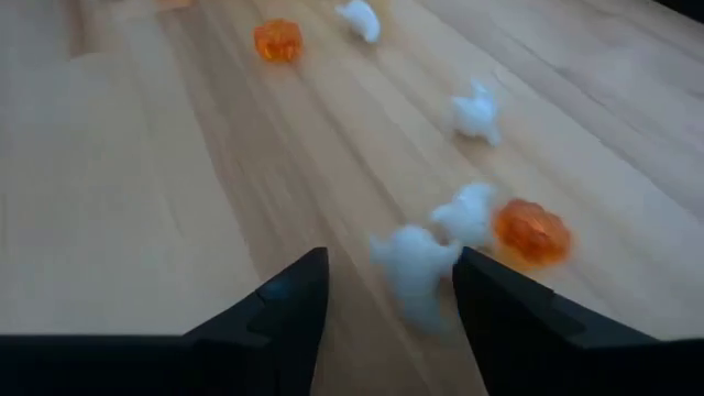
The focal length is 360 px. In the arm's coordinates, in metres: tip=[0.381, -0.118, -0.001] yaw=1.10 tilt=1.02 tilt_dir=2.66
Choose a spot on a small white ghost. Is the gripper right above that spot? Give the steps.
Small white ghost: at (413, 264)
Going straight down, the gripper lands at: (389, 268)
Offset right in the picture ~ 0.008 m
Offset up in the picture ~ 0.001 m
Picture right, in the arm's axes = (cos(yaw), sin(yaw)) = (cos(1.10), sin(1.10)) = (0.454, 0.891)
Picture up, in the arm's axes = (-sin(yaw), cos(yaw)) = (-0.891, 0.454)
Move = offset right * picture right + offset up * picture up = 0.008 * (0.454, 0.891) + 0.001 * (-0.891, 0.454) = (0.003, 0.008) m
Target = tip + move = (0.381, -0.118) + (0.003, 0.008) = (0.384, -0.110) m
Length of the move = sqrt(0.003**2 + 0.008**2) = 0.009 m
Lined up (within 0.02 m)? 0.009 < 0.02, so yes
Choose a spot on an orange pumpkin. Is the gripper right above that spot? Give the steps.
Orange pumpkin: at (531, 230)
Going straight down, the gripper lands at: (389, 268)
Offset right in the picture ~ 0.043 m
Offset up in the picture ~ 0.007 m
Picture right, in the arm's axes = (cos(yaw), sin(yaw)) = (cos(1.10), sin(1.10)) = (0.454, 0.891)
Picture up, in the arm's axes = (-sin(yaw), cos(yaw)) = (-0.891, 0.454)
Move = offset right * picture right + offset up * picture up = 0.043 * (0.454, 0.891) + 0.007 * (-0.891, 0.454) = (0.013, 0.041) m
Target = tip + move = (0.381, -0.118) + (0.013, 0.041) = (0.394, -0.077) m
Length of the move = sqrt(0.013**2 + 0.041**2) = 0.043 m
Lined up (within 0.02 m)? 0.043 >= 0.02, so no
